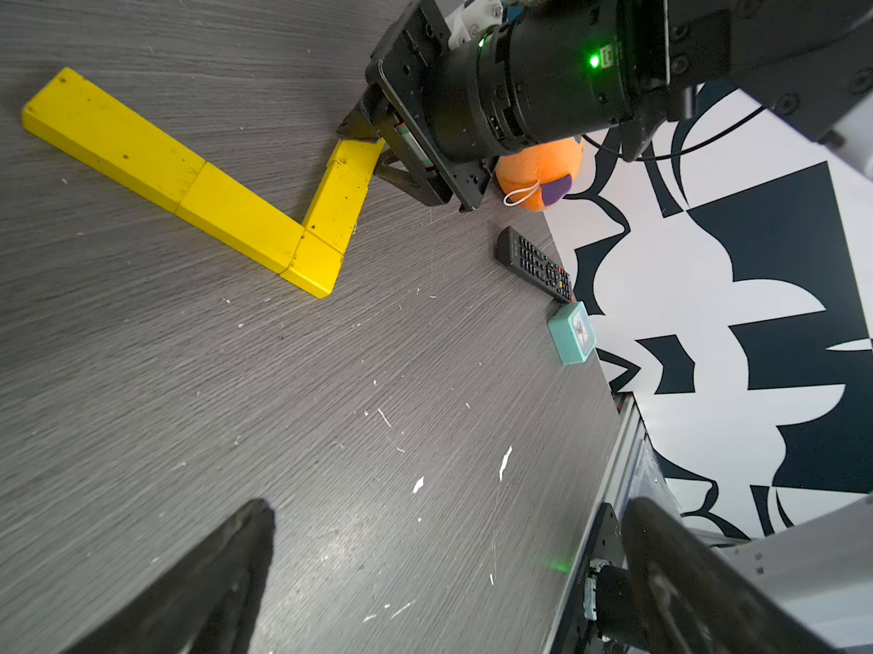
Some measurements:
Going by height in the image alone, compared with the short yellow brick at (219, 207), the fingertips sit lower.
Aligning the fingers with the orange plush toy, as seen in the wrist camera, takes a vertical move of 1.6 inches up.
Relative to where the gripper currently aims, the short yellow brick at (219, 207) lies 4.8 inches left and 1.8 inches up.
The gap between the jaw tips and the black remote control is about 13.8 inches.
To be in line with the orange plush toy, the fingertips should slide 4.0 inches right.
